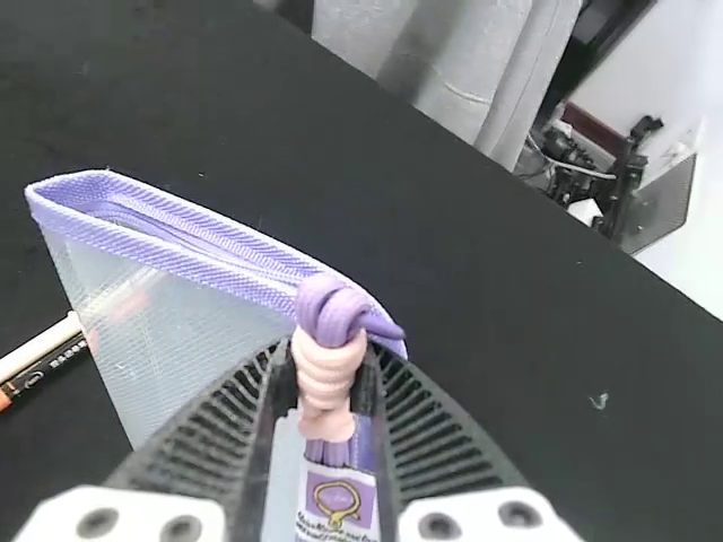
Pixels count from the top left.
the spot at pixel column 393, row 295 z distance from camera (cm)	42.1
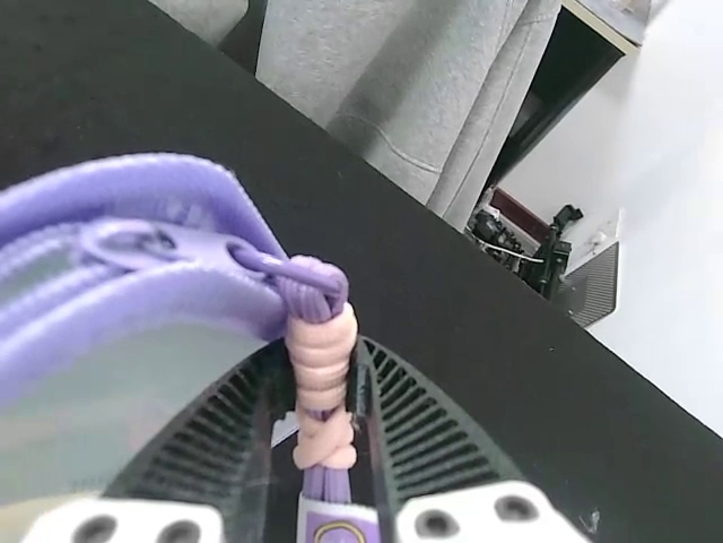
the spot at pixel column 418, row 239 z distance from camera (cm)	43.7
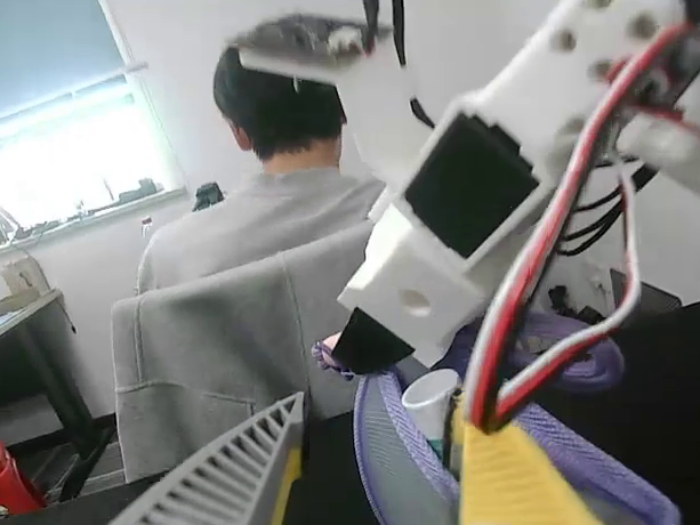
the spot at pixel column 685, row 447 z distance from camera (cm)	39.2
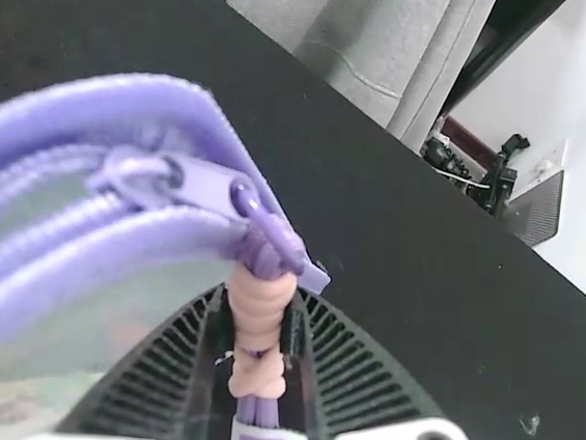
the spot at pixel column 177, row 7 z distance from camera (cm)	40.2
